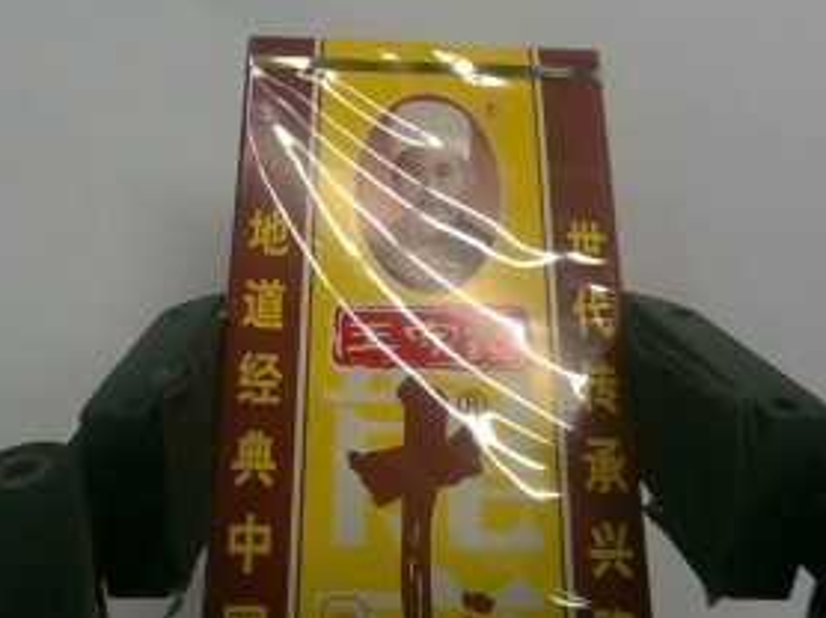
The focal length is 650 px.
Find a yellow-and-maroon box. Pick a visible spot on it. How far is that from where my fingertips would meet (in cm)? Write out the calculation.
Where the fingertips would meet: at (415, 340), depth ~ 11.2 cm
Yellow-and-maroon box: at (429, 533), depth ~ 8.2 cm
Forward = object depth - fingertip depth = 8.2 - 11.2 = -3.0 cm
Right of the fingertips ~ -0.1 cm
Down from the fingertips ~ 2.3 cm
Straight-line distance = sqrt(forward**2 + right**2 + down**2) = sqrt((-3.0)**2 + (-0.1)**2 + 2.3**2) = 3.8 cm
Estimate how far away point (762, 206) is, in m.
0.176
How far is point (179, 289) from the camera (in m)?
0.161
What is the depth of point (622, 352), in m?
0.090
